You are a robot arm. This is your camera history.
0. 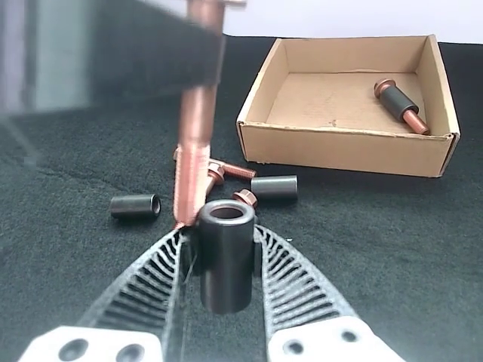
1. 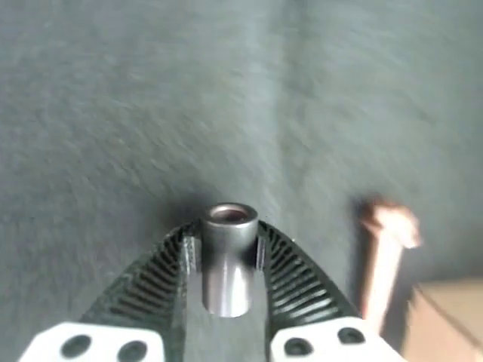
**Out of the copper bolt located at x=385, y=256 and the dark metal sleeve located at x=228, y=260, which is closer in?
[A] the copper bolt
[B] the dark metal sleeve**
[B] the dark metal sleeve

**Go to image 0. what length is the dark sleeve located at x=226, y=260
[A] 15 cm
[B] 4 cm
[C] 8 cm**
[B] 4 cm

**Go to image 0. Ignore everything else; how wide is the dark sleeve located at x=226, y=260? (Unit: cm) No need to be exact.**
2 cm

